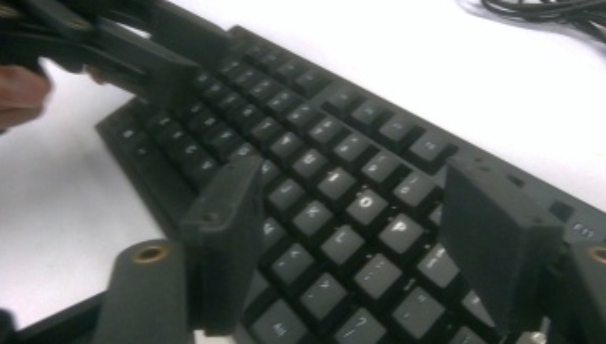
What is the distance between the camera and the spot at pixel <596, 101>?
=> I'd say 184 millimeters.
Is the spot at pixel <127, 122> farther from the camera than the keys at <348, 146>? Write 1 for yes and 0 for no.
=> 1
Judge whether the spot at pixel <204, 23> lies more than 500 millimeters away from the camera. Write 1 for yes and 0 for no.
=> 0
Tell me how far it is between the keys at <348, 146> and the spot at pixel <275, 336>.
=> 89 millimeters
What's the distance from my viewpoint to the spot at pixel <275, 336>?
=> Depth: 139 millimeters.
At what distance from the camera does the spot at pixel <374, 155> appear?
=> The spot at pixel <374, 155> sits about 177 millimeters away.
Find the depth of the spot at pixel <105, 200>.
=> Roughly 236 millimeters from the viewpoint.
